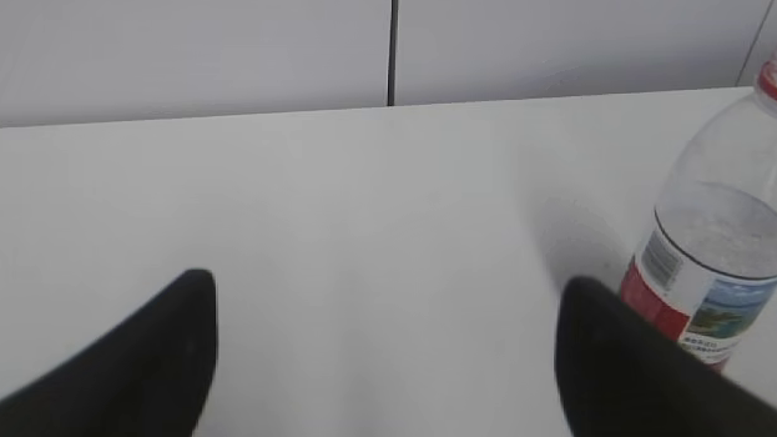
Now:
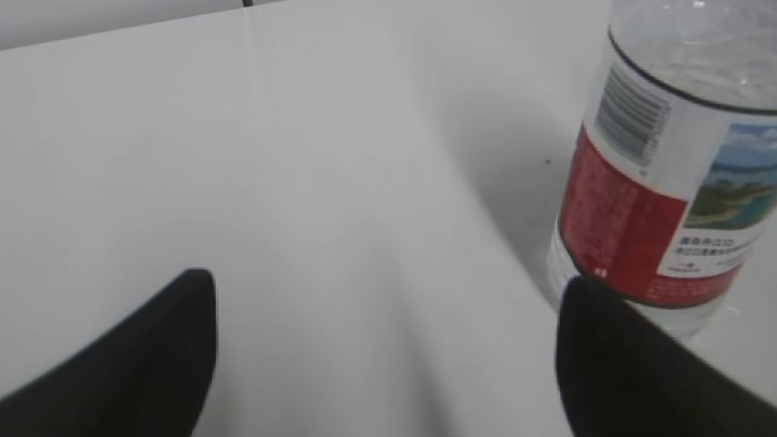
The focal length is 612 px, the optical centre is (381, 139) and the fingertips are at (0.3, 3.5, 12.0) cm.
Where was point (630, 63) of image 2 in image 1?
[664, 232]
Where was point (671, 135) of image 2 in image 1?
[682, 277]
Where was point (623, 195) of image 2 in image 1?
[653, 305]
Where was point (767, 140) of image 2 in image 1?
[735, 291]
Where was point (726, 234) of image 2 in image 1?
[712, 339]
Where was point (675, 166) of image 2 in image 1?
[683, 295]
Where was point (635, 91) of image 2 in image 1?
[665, 248]
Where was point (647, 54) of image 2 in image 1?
[674, 230]
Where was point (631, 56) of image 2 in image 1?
[665, 229]
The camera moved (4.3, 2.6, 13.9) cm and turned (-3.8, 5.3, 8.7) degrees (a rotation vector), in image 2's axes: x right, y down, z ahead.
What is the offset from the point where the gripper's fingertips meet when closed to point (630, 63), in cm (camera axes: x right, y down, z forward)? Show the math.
In image 1: (664, 232)
Lens distortion: small
Corrected for the turn = (664, 232) rotated by (3.8, -5.3, -8.7) degrees = (604, 151)
Disparity in y = 151 - 63 = 88 px
Pixels from centre = 151 - 139 = 12 px
Depth = (focal length * move down - pixels from centre * move ahead) / disparity = (612 * 2.6 - 12 * 13.9) / 88 = (1591.2 - 166.8) / 88 = 1424.4 / 88 = 16.2 cm
Right of the camera = (x - centre x) * depth / focal length = (630 - 381) * 16.2 / 612 = 6.6 cm
Down from the camera = (y - centre y) * depth / focal length = (63 - 139) * 16.2 / 612 = -2.0 cm
From the fingertips = (right, down, depth) - fingertips = (6.6, -2.0, 16.2) - (0.3, 3.5, 12.0) = (6.3, -5.5, 4.2) cm
Is that point where the fingertips would close? no
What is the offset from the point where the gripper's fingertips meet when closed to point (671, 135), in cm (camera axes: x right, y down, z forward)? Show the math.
In image 1: (682, 277)
Lens distortion: small
Corrected for the turn = (682, 277) rotated by (3.8, -5.3, -8.7) degrees = (625, 190)
Disparity in y = 190 - 135 = 55 px
Pixels from centre = 190 - 139 = 51 px
Depth = (focal length * move down - pixels from centre * move ahead) / disparity = (612 * 2.6 - 51 * 13.9) / 55 = (1591.2 - 708.9) / 55 = 882.3 / 55 = 16.0 cm
Right of the camera = (x - centre x) * depth / focal length = (671 - 381) * 16.0 / 612 = 7.6 cm
Down from the camera = (y - centre y) * depth / focal length = (135 - 139) * 16.0 / 612 = -0.1 cm
From the fingertips = (right, down, depth) - fingertips = (7.6, -0.1, 16.0) - (0.3, 3.5, 12.0) = (7.3, -3.6, 4.0) cm
Is that point where the fingertips would close? no
